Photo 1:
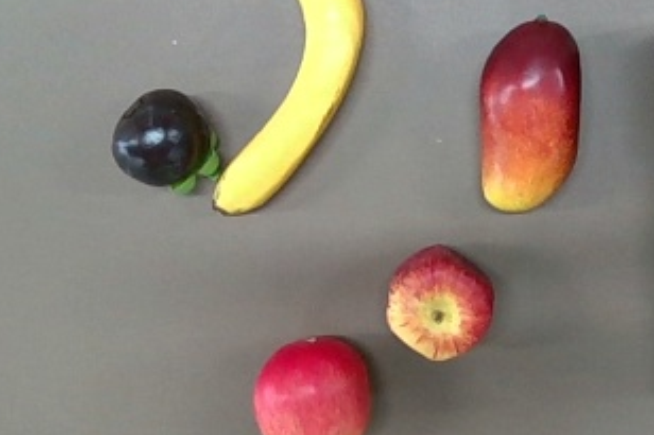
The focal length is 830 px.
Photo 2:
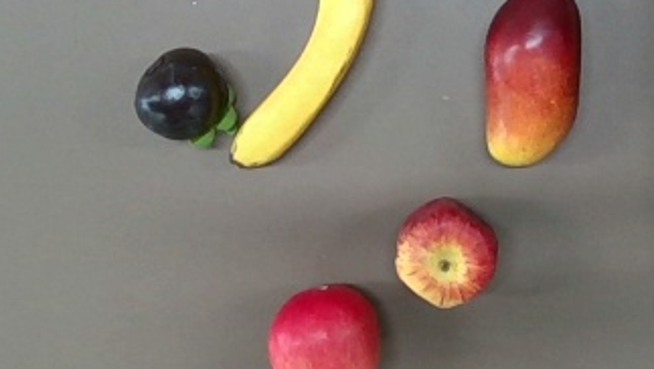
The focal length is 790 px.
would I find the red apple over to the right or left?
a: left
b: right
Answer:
b: right
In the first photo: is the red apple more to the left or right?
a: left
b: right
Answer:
b: right
